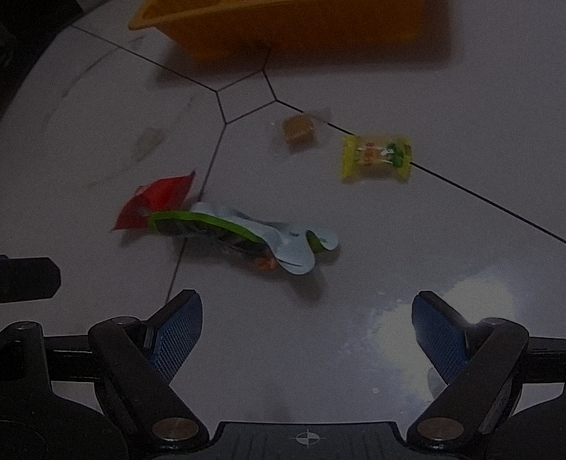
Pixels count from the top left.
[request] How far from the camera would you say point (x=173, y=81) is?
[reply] 41.0 centimetres.
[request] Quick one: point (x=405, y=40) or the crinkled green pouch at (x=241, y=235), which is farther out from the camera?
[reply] Point (x=405, y=40).
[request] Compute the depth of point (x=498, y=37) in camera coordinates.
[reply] 30.6 centimetres.
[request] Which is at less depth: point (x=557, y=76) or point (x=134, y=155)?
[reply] Point (x=557, y=76).
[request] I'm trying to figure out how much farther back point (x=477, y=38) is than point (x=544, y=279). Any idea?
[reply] 9.6 centimetres.
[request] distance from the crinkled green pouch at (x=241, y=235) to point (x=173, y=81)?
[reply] 22.7 centimetres.
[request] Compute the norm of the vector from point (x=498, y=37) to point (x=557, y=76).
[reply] 6.2 centimetres.
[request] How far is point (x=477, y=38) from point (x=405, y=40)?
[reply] 6.0 centimetres.
